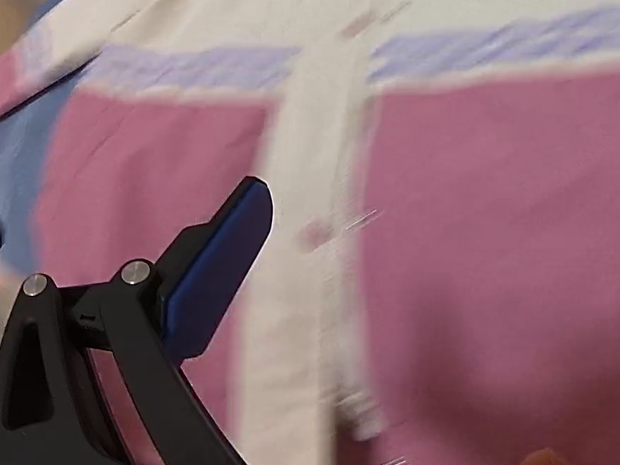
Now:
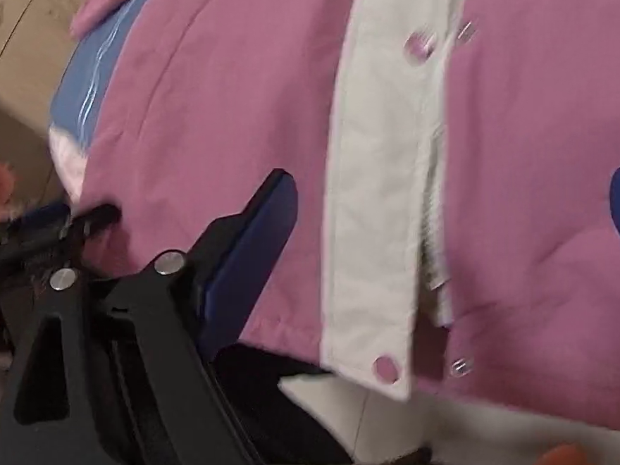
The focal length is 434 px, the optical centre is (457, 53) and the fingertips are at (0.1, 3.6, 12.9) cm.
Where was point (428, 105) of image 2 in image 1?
[326, 287]
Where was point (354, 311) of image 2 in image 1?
[271, 441]
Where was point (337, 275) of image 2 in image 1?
[252, 416]
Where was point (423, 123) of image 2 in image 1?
[323, 301]
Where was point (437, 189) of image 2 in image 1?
[341, 349]
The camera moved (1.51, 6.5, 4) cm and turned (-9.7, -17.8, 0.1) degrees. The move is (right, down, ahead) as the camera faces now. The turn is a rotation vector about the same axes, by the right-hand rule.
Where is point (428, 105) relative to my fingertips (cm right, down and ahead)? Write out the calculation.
Match in image 1: (326, 287)
Lens distortion: too large to triangulate
Estimated depth ≈ 19.0 cm
Right of the camera = (x - centre x) · depth / focal length = (428 - 457) · 19.0 / 434 = -1.3 cm
Down from the camera = (y - centre y) · depth / focal length = (105 - 53) · 19.0 / 434 = 2.3 cm
Offset = (right, down, depth) - fingertips = (-1.3, 2.3, 19.0) - (0.1, 3.6, 12.9) = (-1.4, -1.3, 6.1) cm
Would the fingertips close on that exact spot? no
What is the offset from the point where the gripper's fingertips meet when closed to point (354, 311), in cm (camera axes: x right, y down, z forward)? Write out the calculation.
Match in image 1: (271, 441)
Lens distortion: too large to triangulate
Estimated depth ≈ 14.9 cm
Right of the camera ≈ -4.2 cm
Down from the camera ≈ 10.4 cm
Offset = (right, down, depth) - fingertips = (-4.2, 10.4, 14.9) - (0.1, 3.6, 12.9) = (-4.3, 6.8, 2.0) cm
Would the fingertips close on that exact spot? no
